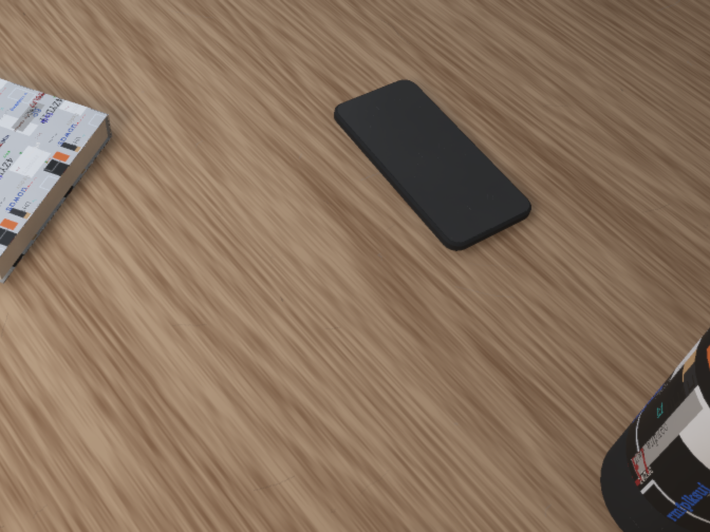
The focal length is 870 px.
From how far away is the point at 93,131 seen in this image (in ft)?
1.889

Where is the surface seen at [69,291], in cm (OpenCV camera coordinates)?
(-17.6, 1.6, 52.5)

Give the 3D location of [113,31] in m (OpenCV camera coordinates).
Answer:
(-0.189, -0.184, 0.670)

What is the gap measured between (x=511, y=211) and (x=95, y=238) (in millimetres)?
276

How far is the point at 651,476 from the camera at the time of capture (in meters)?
0.434

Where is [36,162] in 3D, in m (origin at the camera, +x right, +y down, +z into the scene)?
(-0.207, -0.068, 0.555)

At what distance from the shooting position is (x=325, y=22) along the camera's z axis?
702 millimetres

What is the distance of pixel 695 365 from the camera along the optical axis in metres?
0.391

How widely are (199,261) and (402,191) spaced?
14.7 centimetres

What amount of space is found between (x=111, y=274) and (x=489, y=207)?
254mm

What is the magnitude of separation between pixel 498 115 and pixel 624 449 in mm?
289

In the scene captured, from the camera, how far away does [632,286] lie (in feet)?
1.886

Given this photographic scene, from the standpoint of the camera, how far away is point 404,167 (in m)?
0.605

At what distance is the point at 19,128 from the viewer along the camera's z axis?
57.0 centimetres

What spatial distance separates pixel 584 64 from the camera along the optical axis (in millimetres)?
703

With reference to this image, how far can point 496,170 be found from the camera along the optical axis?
0.612 m
